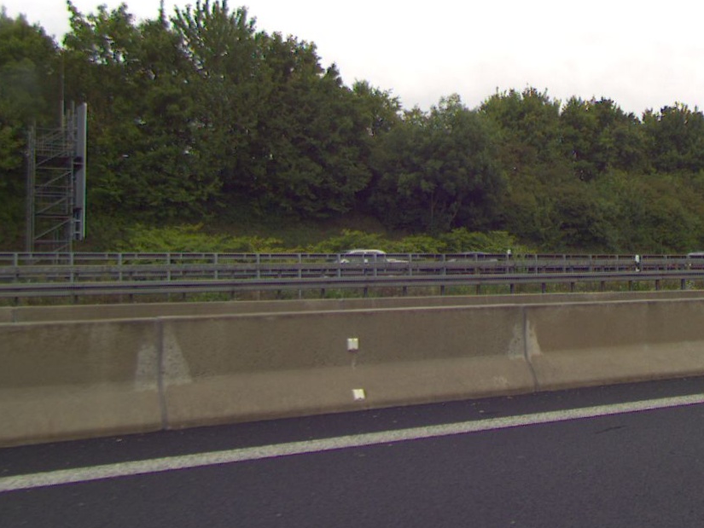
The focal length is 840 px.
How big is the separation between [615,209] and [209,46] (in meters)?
29.6

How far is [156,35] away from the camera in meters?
45.2

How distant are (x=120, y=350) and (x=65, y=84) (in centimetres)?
4208

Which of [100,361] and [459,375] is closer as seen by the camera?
[100,361]

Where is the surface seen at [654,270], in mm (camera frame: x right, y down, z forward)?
(11065, 259, 29765)

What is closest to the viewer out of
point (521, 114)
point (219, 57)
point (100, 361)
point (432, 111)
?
point (100, 361)

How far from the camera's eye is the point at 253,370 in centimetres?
698

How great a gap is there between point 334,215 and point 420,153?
6.35m

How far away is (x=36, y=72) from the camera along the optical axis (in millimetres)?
48205

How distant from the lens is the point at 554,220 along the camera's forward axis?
5426 centimetres

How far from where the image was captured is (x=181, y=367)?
6.77m

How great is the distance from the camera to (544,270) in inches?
1086

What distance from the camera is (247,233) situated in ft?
147

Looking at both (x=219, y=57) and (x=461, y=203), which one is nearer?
(x=219, y=57)

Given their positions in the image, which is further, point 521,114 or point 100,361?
point 521,114

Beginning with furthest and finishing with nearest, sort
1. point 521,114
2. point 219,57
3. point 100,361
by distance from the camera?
point 521,114 → point 219,57 → point 100,361

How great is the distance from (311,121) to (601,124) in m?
27.3

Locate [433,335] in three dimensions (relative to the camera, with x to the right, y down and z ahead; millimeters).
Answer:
(766, 629, 7705)

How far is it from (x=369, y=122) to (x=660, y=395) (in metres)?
53.0

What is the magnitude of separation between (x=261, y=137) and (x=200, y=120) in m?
3.50

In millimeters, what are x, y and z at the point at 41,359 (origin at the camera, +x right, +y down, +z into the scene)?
(-2218, 655, 6344)

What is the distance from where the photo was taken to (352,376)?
732cm

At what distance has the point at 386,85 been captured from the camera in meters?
61.8
